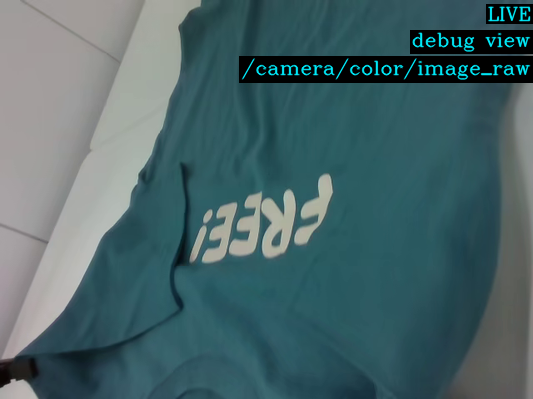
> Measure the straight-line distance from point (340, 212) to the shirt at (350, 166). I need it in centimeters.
My estimate is 3.5 centimeters.
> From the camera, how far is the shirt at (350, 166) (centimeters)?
33.3 centimeters or so.
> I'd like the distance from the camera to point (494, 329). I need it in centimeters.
I'd estimate 22.8 centimeters.
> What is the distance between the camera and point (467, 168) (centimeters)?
Somewhere near 26.3 centimeters.
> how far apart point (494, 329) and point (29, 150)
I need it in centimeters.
Straight line: 87.8 centimeters.
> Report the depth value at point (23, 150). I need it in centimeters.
Looks like 90.3 centimeters.
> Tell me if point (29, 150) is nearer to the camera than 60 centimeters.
no
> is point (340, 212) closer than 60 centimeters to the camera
yes
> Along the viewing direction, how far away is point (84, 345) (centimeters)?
49.7 centimeters from the camera.
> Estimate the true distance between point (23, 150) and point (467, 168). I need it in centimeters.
They're about 84.1 centimeters apart.
